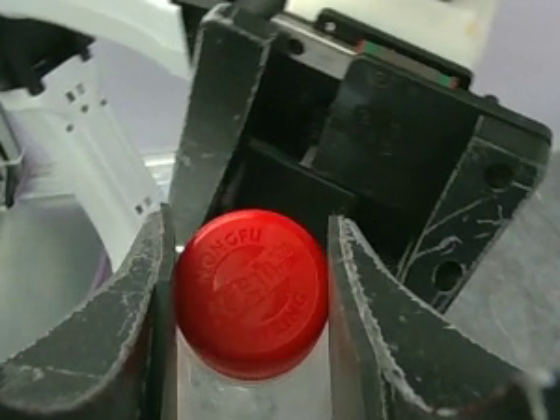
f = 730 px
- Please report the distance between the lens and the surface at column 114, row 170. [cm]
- 55.4 centimetres
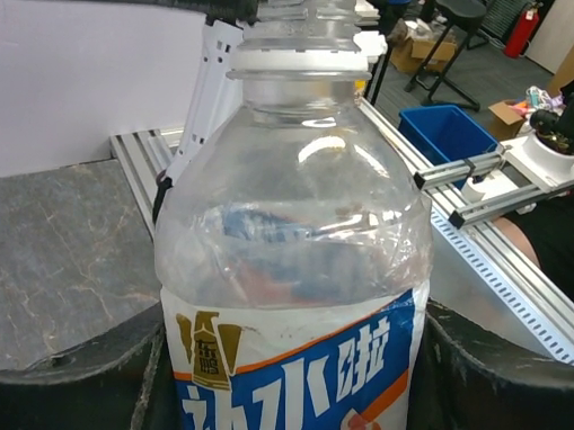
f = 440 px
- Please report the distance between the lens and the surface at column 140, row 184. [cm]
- 73.6 centimetres
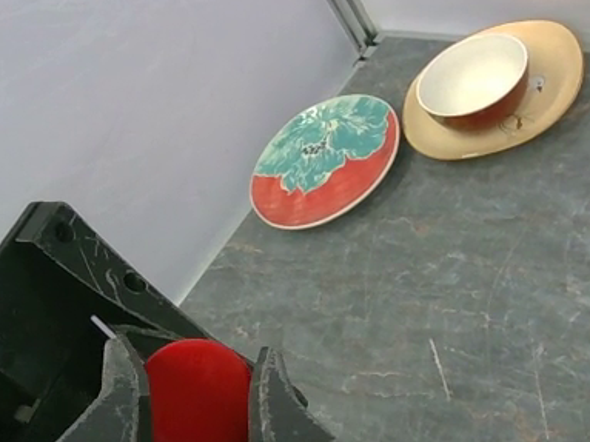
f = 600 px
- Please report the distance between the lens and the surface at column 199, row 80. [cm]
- 83.7 centimetres
